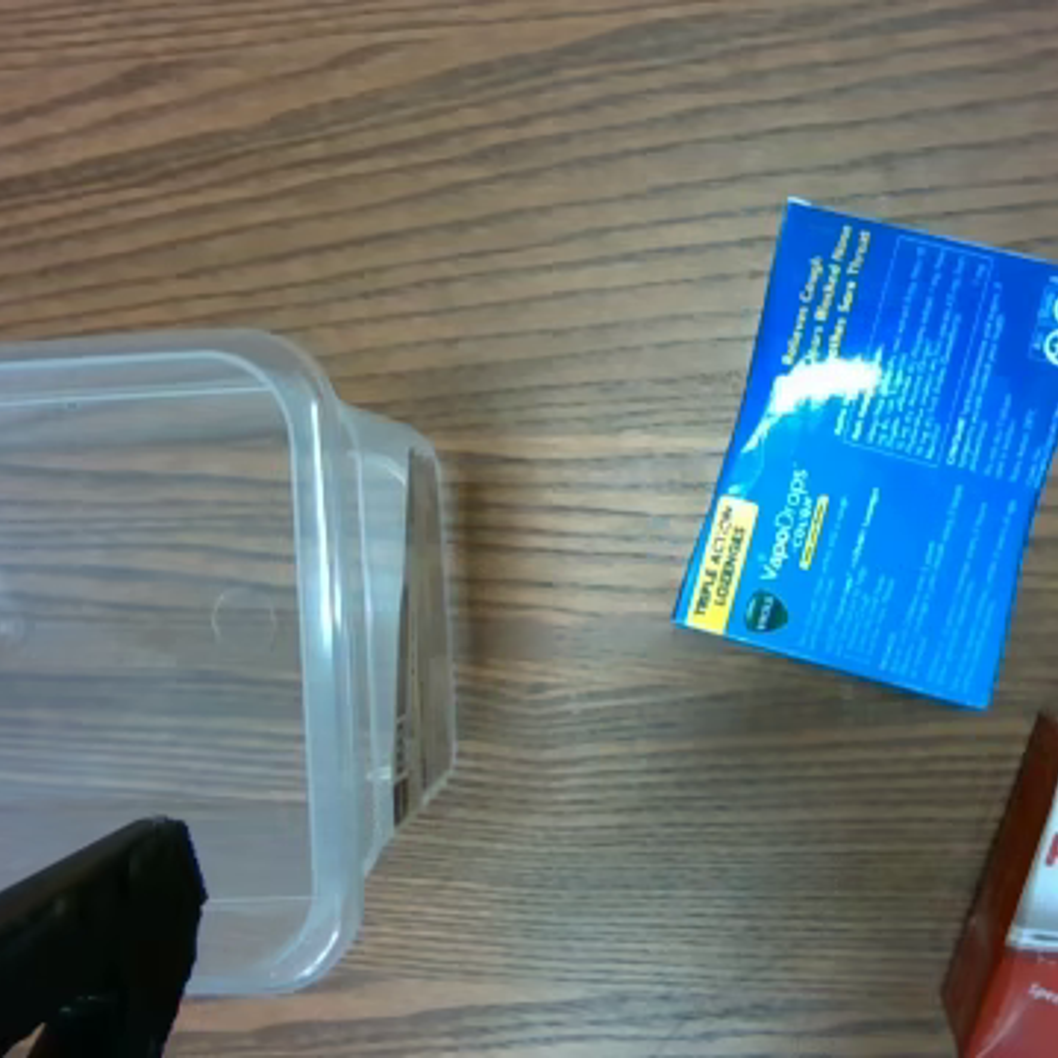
Query: With the gripper camera view in mind, would the blue box at (x=924, y=333) be narrower than 11cm? Return a boolean.
Result: True
Query: Is the red box at (x=1030, y=997) to the left or right of the container at (x=89, y=571) in the image?
Result: Right.
Query: Relative to the photo, should the container at (x=89, y=571) be pushed down or up so it arrives at the red box at (x=1030, y=997)?
Result: Down.
Query: To head to the blue box at (x=924, y=333), should the red box at (x=1030, y=997) move down or up in the image?
Result: Up.
